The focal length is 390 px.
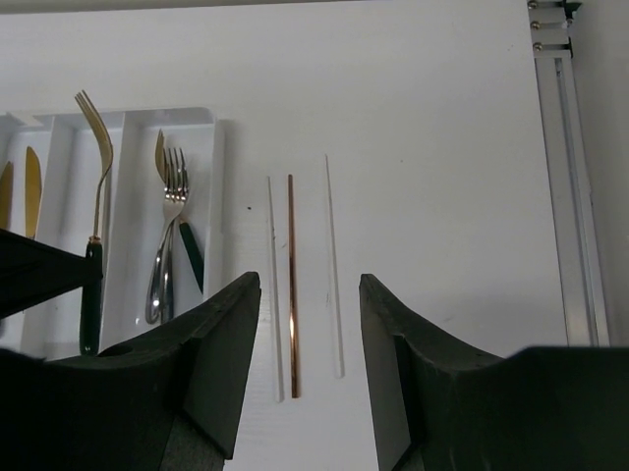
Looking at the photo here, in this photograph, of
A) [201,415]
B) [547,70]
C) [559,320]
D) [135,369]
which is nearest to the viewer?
[135,369]

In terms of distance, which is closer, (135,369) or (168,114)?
(135,369)

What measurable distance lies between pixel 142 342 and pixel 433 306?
342mm

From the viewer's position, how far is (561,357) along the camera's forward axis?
3.3 cm

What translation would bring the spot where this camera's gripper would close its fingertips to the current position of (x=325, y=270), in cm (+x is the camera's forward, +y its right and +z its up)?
(24.9, 0.9, -2.0)

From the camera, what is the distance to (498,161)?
0.413 m

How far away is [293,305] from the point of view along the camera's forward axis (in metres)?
0.393

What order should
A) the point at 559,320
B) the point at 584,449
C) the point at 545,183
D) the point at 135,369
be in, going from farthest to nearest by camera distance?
the point at 545,183 > the point at 559,320 > the point at 135,369 > the point at 584,449

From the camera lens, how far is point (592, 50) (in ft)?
1.403

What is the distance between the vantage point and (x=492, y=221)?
1.310 feet

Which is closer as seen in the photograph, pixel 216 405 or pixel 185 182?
pixel 216 405

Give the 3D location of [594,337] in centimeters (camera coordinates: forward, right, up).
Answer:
(37.4, 26.6, -10.3)

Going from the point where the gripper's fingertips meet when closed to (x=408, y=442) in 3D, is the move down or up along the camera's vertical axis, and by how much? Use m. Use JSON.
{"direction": "down", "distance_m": 0.018}

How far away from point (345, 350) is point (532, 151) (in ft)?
0.952

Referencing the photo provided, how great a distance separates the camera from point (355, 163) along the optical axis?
0.421 metres

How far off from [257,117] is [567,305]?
382mm

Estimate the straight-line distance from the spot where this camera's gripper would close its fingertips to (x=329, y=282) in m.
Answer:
0.249

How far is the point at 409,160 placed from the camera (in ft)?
1.373

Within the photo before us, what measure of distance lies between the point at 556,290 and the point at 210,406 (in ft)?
1.280

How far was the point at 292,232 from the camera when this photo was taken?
1.342 feet

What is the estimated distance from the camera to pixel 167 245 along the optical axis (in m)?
0.404

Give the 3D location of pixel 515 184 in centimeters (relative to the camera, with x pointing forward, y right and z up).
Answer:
(40.6, 20.4, 5.1)

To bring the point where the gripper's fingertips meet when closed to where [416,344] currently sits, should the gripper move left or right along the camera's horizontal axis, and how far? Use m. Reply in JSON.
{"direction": "right", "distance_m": 0.025}

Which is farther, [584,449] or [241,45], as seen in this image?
[241,45]

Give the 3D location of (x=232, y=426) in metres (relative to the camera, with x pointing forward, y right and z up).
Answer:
(0.110, -0.026, -0.055)

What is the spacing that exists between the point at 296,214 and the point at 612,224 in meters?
0.327

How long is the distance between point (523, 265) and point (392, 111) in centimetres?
21.5
